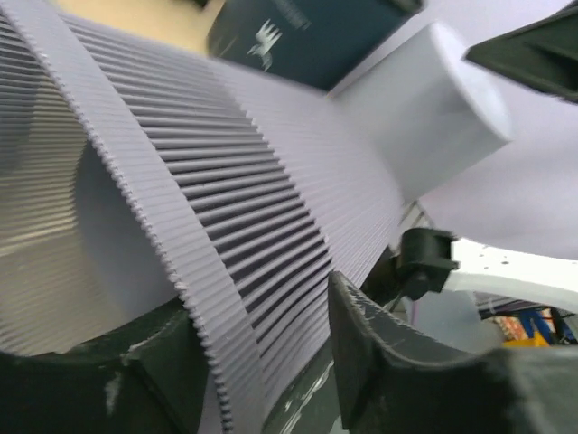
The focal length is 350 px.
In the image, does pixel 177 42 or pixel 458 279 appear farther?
pixel 177 42

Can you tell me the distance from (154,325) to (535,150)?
0.719 metres

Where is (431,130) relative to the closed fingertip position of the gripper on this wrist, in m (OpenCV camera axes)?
(0.183, -0.138, 0.295)

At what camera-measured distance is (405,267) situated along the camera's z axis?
0.476m

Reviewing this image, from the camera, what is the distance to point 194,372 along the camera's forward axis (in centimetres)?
10.1

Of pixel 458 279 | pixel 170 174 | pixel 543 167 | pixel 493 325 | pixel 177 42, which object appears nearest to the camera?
pixel 170 174

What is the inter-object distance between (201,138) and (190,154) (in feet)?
0.052

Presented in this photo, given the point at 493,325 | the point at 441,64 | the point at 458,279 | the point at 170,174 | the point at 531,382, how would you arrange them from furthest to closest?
1. the point at 493,325
2. the point at 458,279
3. the point at 441,64
4. the point at 170,174
5. the point at 531,382

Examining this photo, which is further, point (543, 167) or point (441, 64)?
point (543, 167)

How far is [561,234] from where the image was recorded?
650mm

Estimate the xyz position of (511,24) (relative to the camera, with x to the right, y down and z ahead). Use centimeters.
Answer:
(35.5, -31.7, 56.5)

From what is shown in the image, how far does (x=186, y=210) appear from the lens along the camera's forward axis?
108 mm

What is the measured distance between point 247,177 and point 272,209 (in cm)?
1.7

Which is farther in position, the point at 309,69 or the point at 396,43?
the point at 396,43

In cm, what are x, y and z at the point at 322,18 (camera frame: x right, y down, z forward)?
(3.7, -25.6, 44.4)

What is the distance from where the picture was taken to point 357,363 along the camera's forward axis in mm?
80

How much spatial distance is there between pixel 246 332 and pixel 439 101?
407mm

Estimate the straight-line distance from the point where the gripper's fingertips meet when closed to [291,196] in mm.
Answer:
42

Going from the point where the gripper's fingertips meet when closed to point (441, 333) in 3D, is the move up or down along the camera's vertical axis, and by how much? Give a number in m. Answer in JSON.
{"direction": "down", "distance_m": 0.188}

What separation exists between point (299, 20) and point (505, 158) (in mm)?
458

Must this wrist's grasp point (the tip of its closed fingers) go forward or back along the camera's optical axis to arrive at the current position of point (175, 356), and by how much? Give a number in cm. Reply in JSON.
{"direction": "back", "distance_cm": 6.4}

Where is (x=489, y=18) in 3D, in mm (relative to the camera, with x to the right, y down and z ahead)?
(327, -337, 581)

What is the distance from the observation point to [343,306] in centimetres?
10.4

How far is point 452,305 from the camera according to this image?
72.2 cm

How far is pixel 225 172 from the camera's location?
136 millimetres

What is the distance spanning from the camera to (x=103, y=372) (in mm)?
51

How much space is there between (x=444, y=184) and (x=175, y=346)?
0.746m
